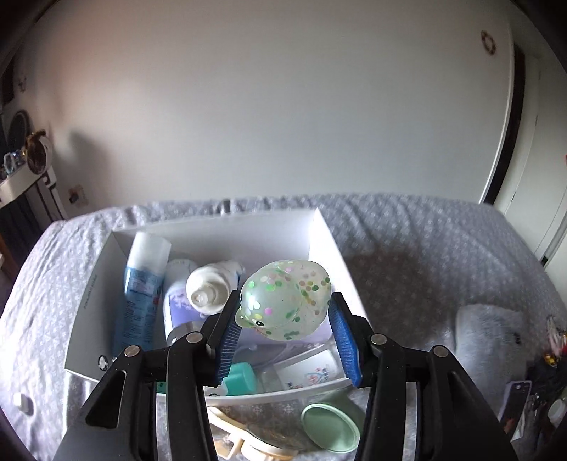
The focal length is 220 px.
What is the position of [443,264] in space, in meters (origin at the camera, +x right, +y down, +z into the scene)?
(0.303, 0.050, 0.334)

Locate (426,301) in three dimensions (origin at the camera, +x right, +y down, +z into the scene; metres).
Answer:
(0.224, 0.098, 0.282)

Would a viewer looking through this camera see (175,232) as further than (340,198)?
No

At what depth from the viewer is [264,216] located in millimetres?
271

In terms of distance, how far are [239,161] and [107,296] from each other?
85.6 centimetres

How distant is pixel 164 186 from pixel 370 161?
3.396ft

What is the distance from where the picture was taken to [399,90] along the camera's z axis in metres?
0.75

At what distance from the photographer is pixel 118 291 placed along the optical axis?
0.23 m

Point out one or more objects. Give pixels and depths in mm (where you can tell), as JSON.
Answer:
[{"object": "spotty toy", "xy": [285, 301]}, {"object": "plain pale wall", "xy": [283, 124], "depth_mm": 859}, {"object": "mint green cup", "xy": [329, 426]}, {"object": "white door", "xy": [545, 156]}, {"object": "white box", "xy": [84, 312]}, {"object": "teal cap", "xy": [241, 381], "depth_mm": 165}]

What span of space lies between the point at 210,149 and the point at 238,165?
0.15 metres

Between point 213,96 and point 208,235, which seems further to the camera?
point 213,96

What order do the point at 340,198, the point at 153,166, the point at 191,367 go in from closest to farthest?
the point at 191,367
the point at 340,198
the point at 153,166

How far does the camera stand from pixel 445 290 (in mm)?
293

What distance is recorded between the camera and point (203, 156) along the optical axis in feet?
2.98

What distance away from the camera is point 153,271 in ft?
0.73

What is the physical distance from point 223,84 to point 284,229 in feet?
2.64

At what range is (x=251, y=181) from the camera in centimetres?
101.2

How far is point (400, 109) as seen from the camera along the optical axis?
0.81 m
